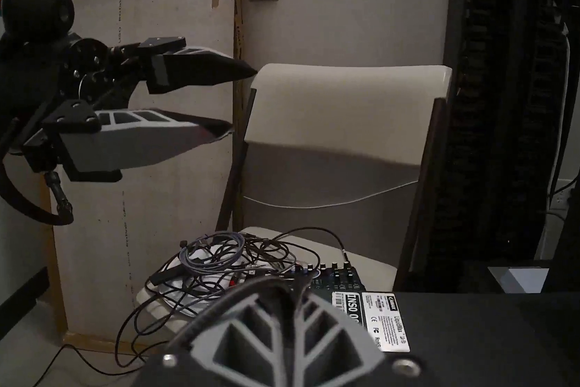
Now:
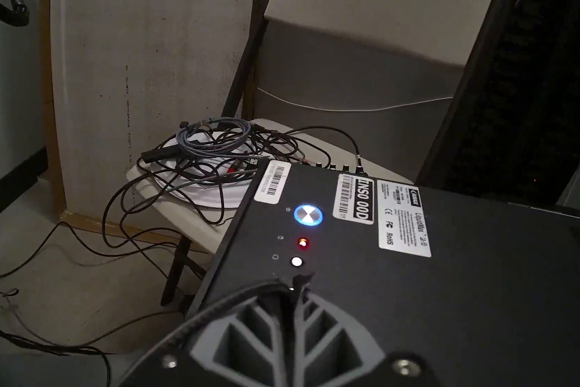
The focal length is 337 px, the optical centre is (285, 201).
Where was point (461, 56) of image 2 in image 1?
[415, 157]
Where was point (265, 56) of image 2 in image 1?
[247, 168]
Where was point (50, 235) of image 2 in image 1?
[55, 357]
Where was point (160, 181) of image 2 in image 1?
[169, 301]
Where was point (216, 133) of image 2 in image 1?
[213, 248]
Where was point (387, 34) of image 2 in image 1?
[351, 145]
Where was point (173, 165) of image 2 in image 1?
[179, 285]
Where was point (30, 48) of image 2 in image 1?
[26, 178]
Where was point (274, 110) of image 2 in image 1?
[260, 215]
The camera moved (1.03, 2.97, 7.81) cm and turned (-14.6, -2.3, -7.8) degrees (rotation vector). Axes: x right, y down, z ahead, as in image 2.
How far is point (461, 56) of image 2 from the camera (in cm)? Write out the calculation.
Match in image 1: (415, 157)
Lens distortion: too large to triangulate
Depth ≈ 53.5 cm
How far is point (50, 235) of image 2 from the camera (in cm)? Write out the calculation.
Match in image 1: (55, 357)
Lens distortion: too large to triangulate
Depth ≈ 102.3 cm
